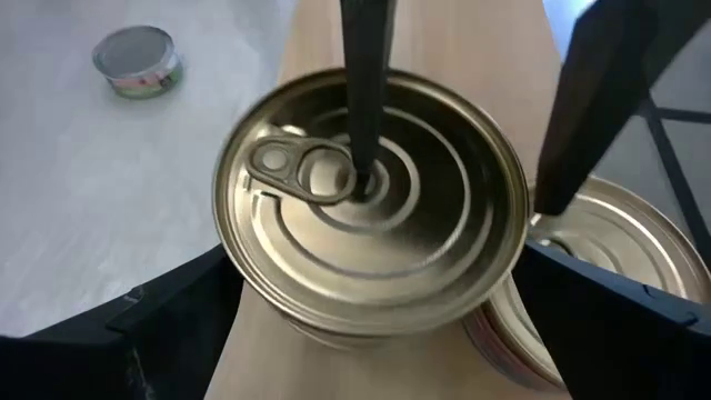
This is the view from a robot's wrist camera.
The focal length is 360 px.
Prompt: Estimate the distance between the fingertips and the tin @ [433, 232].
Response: 0.016 m

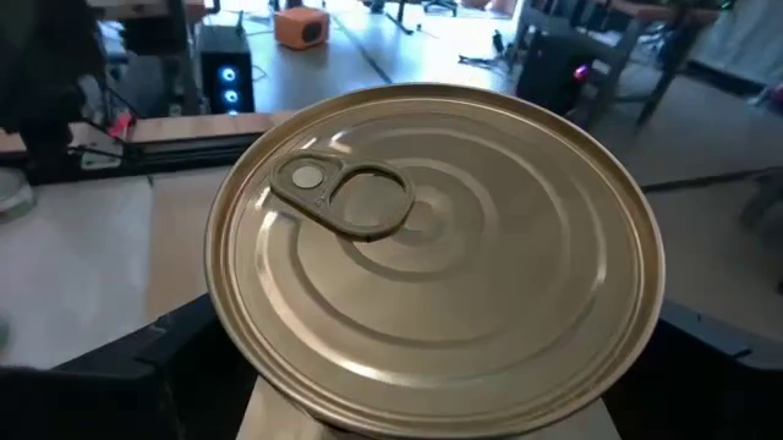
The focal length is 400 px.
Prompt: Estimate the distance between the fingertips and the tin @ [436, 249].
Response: 0.025 m

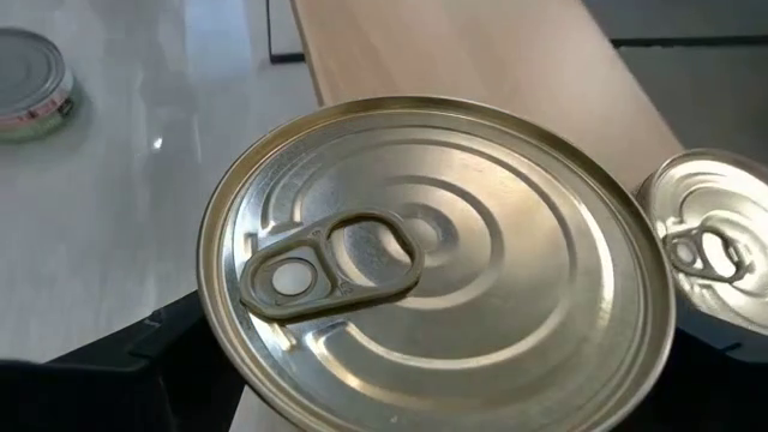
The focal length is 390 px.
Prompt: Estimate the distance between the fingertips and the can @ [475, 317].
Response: 0.036 m

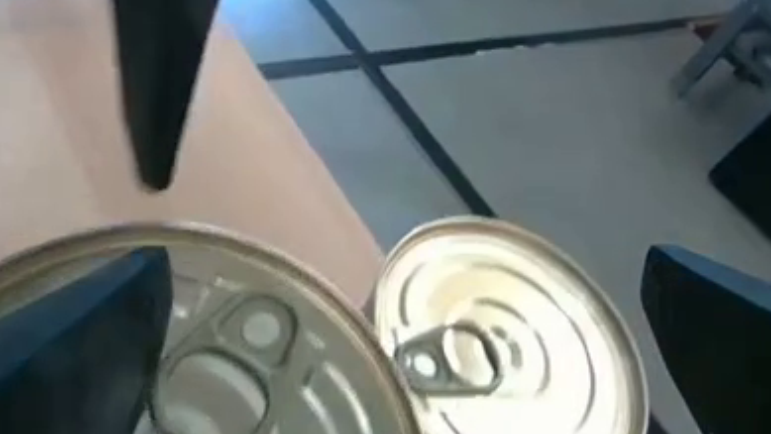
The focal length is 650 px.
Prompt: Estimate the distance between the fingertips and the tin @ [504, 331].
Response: 0.087 m

